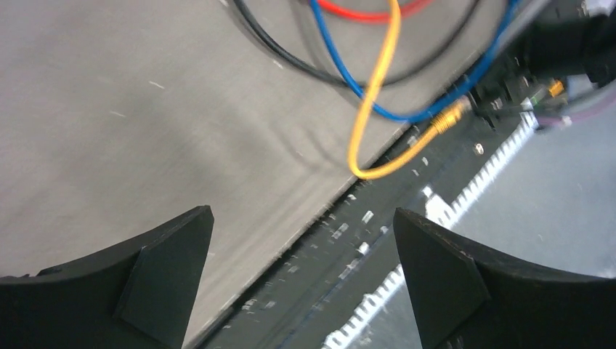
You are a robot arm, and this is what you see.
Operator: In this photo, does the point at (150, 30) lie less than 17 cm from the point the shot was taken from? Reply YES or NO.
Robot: NO
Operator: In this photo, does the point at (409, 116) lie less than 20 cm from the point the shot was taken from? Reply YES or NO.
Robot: NO
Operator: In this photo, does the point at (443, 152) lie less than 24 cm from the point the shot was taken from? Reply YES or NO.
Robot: NO
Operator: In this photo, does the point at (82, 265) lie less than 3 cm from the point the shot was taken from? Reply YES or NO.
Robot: NO
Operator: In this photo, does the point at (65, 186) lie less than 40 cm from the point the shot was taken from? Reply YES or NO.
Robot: YES
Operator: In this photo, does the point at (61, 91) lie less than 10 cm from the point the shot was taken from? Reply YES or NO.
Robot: NO
